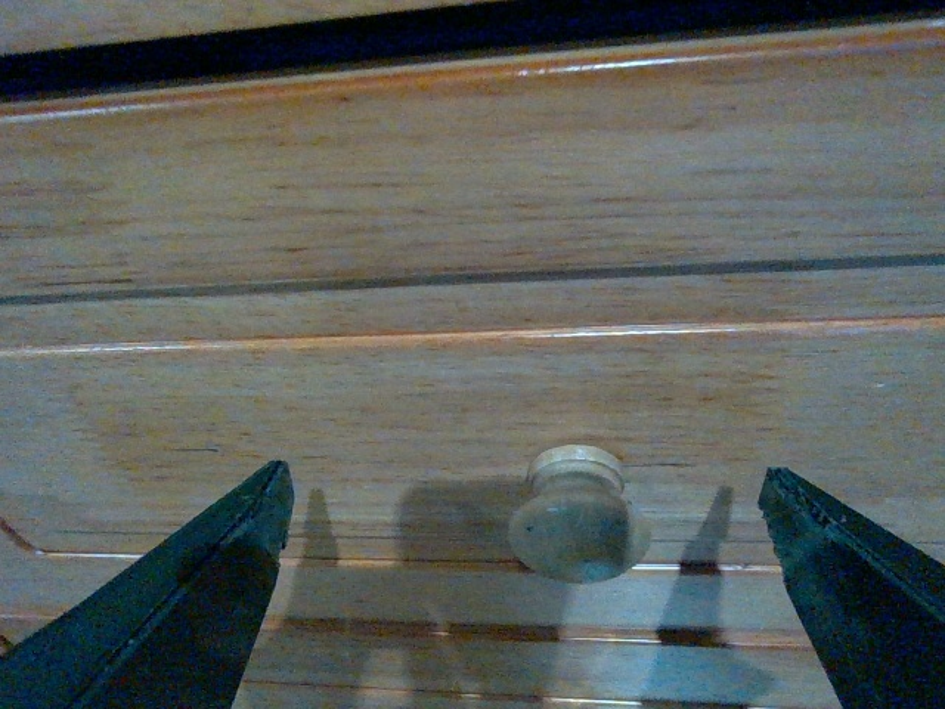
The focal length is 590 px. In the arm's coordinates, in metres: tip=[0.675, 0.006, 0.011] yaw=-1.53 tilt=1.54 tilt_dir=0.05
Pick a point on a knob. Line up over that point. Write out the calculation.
Knob: at (578, 522)
Where the gripper would land: (523, 486)
Error right in the picture ≈ 0.009 m
Error up in the picture ≈ 0.001 m
Picture right, in the arm's axes = (cos(yaw), sin(yaw)) = (cos(-1.53), sin(-1.53)) = (0.041, -0.999)
Picture up, in the arm's axes = (-sin(yaw), cos(yaw)) = (0.999, 0.041)
Move = error right × picture right + error up × picture up = 0.009 × (0.041, -0.999) + 0.001 × (0.999, 0.041) = (0.001, -0.009) m
Target = tip + move = (0.675, 0.006) + (0.001, -0.009) = (0.676, -0.003) m
Length of the move = √(0.001² + (-0.009)²) = 0.009 m
Lined up already (within 0.02 m)? 0.009 < 0.02, so yes
